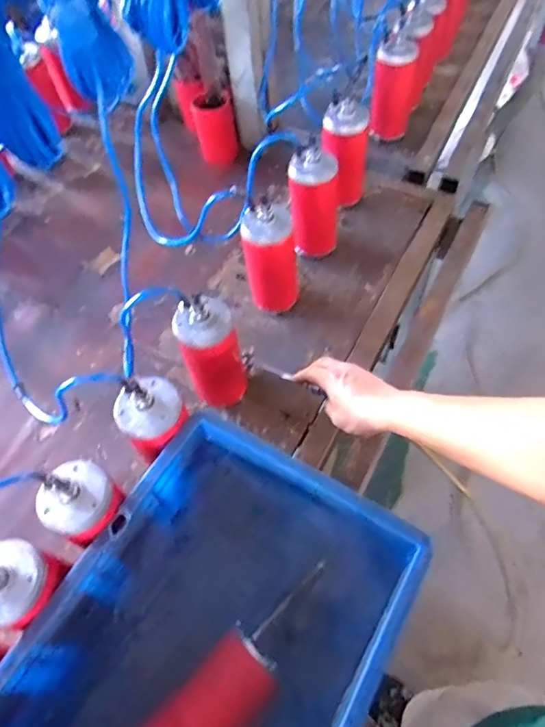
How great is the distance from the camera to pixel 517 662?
113.5 cm

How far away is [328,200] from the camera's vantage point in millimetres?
793

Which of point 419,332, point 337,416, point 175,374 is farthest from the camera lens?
point 419,332

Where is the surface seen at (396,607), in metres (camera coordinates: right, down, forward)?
(0.117, 0.230, 0.468)

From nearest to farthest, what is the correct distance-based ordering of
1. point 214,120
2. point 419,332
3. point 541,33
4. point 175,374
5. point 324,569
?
point 324,569 → point 175,374 → point 419,332 → point 214,120 → point 541,33

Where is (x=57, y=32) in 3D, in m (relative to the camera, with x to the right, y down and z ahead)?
(-0.413, -0.637, 0.955)

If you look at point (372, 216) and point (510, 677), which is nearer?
point (372, 216)

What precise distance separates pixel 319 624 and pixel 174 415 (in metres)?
0.270

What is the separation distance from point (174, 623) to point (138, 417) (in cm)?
22.3

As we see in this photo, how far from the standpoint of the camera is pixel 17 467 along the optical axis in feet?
2.356

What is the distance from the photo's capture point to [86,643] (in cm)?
50.8

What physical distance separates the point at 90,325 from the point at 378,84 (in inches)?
27.71

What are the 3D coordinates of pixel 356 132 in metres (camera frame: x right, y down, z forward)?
(0.137, -0.377, 0.809)

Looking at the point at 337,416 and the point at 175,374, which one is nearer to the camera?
the point at 337,416

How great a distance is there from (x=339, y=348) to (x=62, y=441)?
0.437 m

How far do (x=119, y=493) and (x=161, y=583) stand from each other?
0.359ft

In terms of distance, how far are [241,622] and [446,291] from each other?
603 millimetres

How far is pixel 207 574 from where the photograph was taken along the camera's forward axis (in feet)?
1.816

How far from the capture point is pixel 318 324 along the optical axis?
0.808 m

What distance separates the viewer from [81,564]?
49.9cm

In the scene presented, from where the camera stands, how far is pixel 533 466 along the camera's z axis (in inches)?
16.42

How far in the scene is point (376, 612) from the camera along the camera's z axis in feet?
1.703

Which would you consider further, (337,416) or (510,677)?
(510,677)
